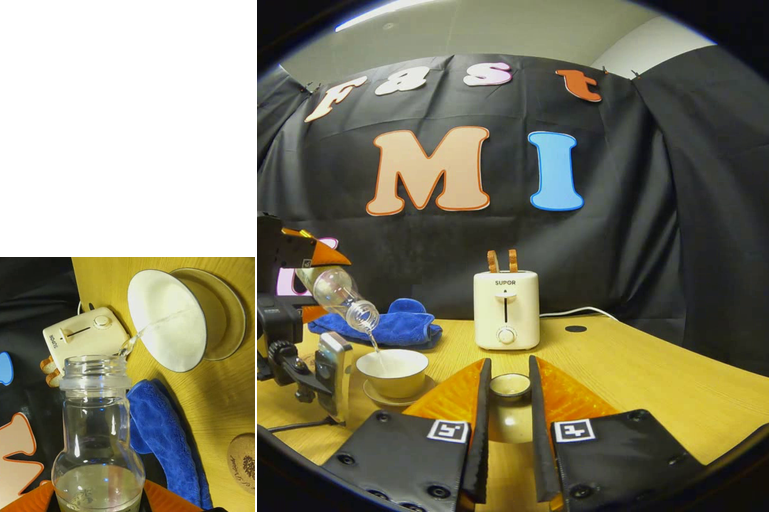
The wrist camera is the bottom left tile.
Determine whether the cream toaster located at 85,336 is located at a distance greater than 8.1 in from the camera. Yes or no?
Yes
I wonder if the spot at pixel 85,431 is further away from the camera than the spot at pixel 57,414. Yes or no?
No
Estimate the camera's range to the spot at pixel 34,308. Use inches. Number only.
24
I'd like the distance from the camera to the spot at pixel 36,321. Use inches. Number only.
23
